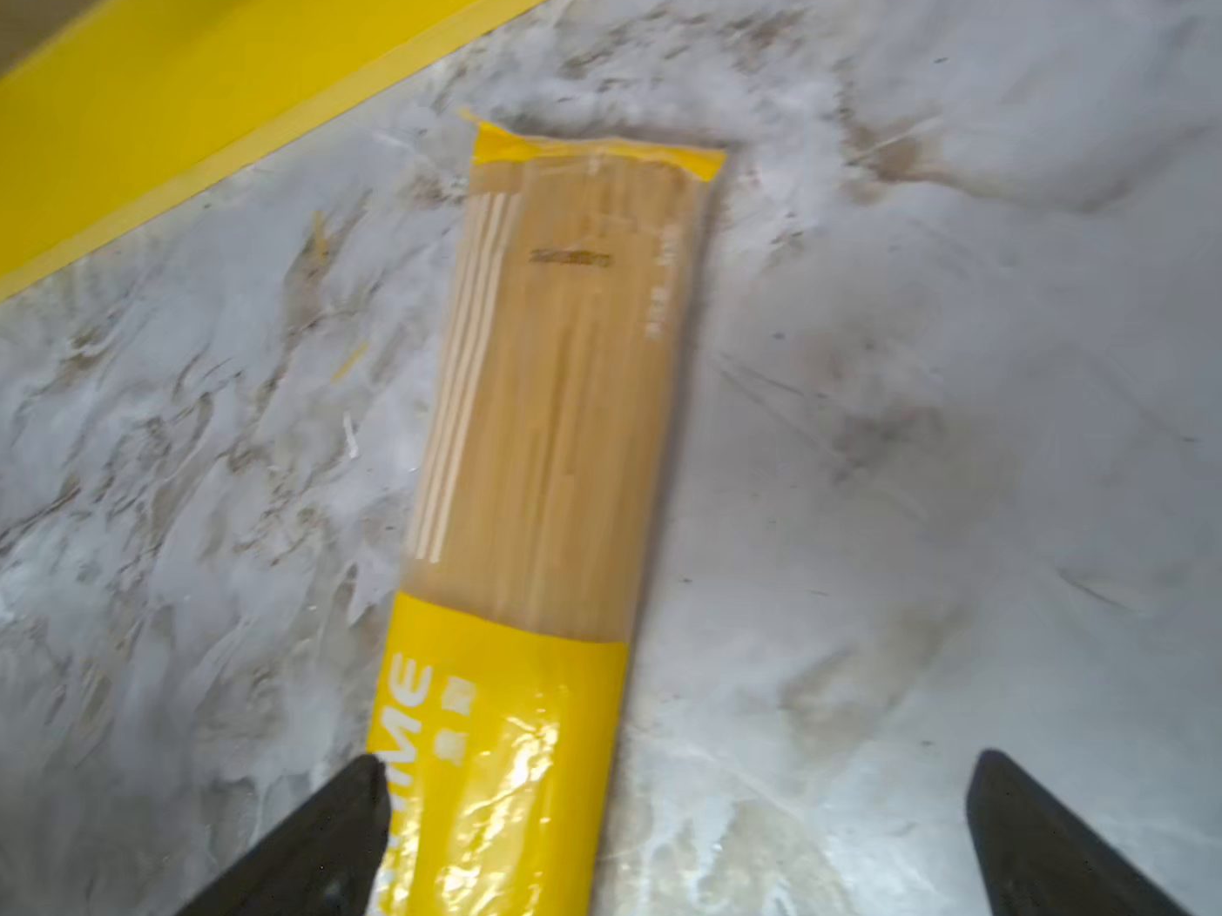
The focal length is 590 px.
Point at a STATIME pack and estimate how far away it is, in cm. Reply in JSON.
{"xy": [545, 474], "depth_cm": 17.0}
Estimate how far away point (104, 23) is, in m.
0.301
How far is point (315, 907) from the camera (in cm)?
7.7
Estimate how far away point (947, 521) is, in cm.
15.5
